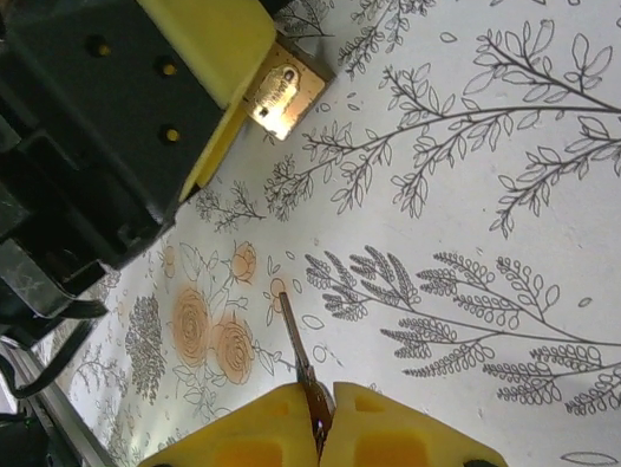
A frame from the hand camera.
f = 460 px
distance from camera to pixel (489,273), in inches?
4.6 inches
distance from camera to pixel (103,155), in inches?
4.8 inches
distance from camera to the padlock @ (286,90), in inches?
6.5 inches
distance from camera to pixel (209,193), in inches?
8.8 inches
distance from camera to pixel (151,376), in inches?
10.4 inches
